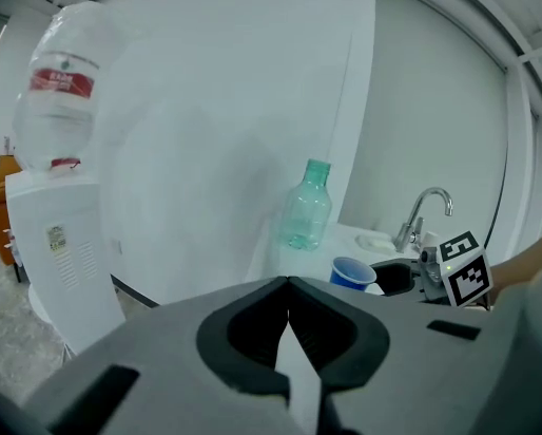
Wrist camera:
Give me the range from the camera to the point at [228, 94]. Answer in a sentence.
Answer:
From the lens, the point at [228, 94] is about 47.6 cm away.
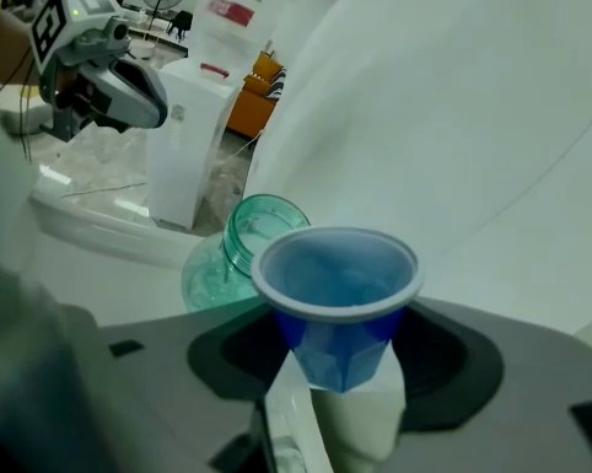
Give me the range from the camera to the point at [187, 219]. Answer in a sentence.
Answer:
From the lens, the point at [187, 219] is about 107.0 cm away.
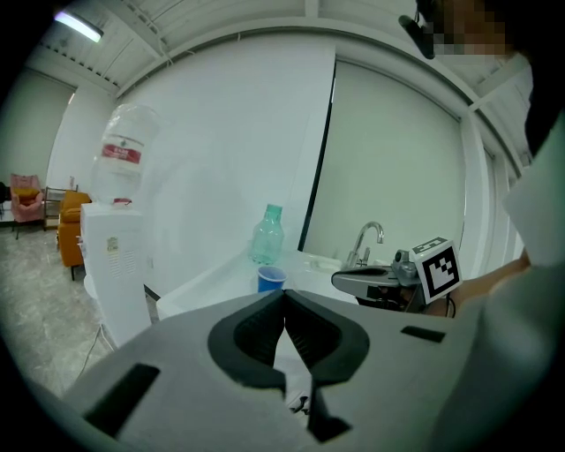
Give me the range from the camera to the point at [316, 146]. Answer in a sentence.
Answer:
From the lens, the point at [316, 146] is about 61.1 cm away.
